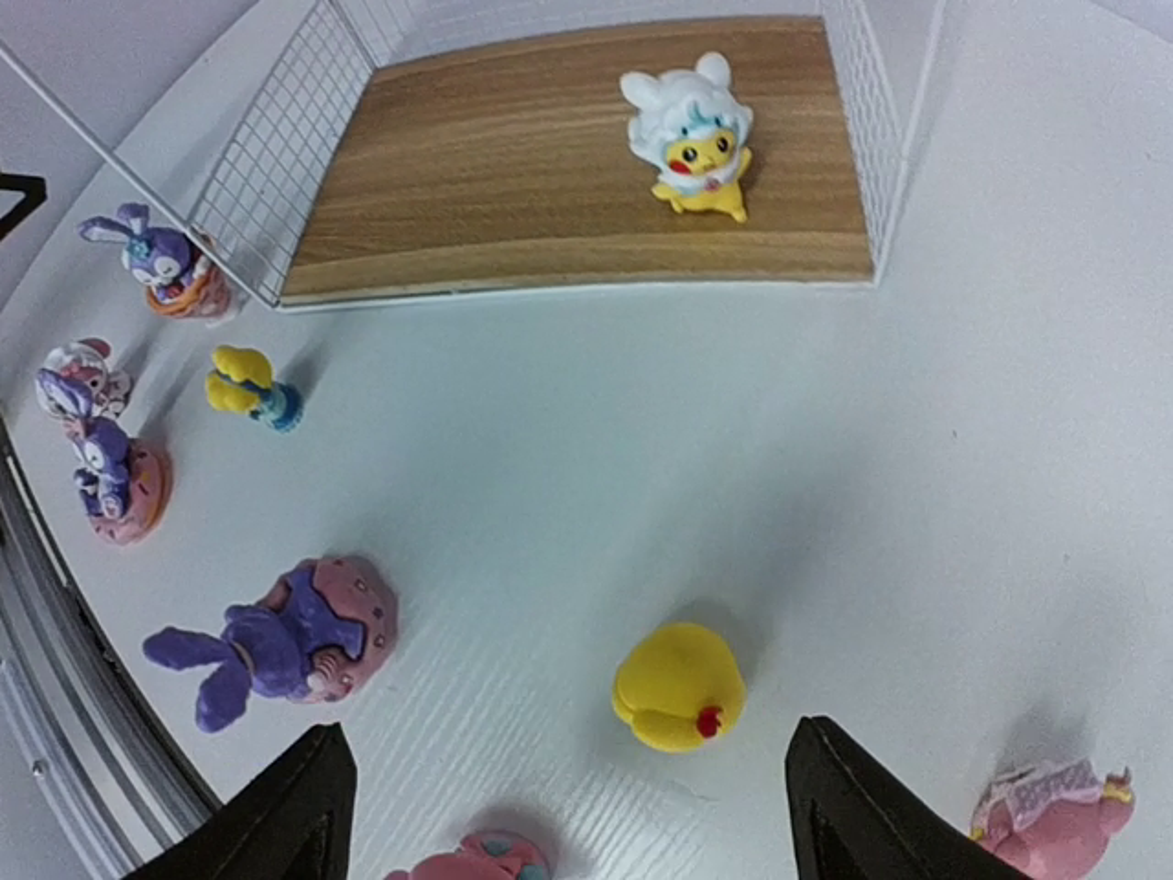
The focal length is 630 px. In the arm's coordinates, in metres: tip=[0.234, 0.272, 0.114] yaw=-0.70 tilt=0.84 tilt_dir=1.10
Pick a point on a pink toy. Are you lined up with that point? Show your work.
Pink toy: pixel (1049, 820)
Spot straight below the gripper: (635, 721)
Offset right in the image ~ 0.120 m
Offset up in the image ~ -0.044 m
Image right, in the arm's axes = (cos(yaw), sin(yaw)) = (cos(-0.70), sin(-0.70)) = (0.765, -0.644)
Image up, in the arm's axes = (-sin(yaw), cos(yaw)) = (0.644, 0.765)
Move = offset right * image right + offset up * image up = 0.120 * (0.765, -0.644) + (-0.044) * (0.644, 0.765) = (0.063, -0.111) m
Goal = tip + move = (0.234, 0.272) + (0.063, -0.111) = (0.297, 0.161) m
Distance to move = sqrt(0.063**2 + (-0.111)**2) = 0.128 m
Lined up (within 0.02 m)? 0.128 >= 0.02, so no
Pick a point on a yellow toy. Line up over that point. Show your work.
Yellow toy: pixel (679, 692)
Spot straight below the gripper: (635, 721)
Offset right in the image ~ 0.012 m
Offset up in the image ~ 0.007 m
Image right, in the arm's axes = (cos(yaw), sin(yaw)) = (cos(-0.70), sin(-0.70)) = (0.765, -0.644)
Image up, in the arm's axes = (-sin(yaw), cos(yaw)) = (0.644, 0.765)
Move = offset right * image right + offset up * image up = 0.012 * (0.765, -0.644) + 0.007 * (0.644, 0.765) = (0.014, -0.002) m
Goal = tip + move = (0.234, 0.272) + (0.014, -0.002) = (0.248, 0.270) m
Distance to move = sqrt(0.014**2 + (-0.002)**2) = 0.014 m
Lined up before the move (within 0.02 m)? 0.014 < 0.02, so yes
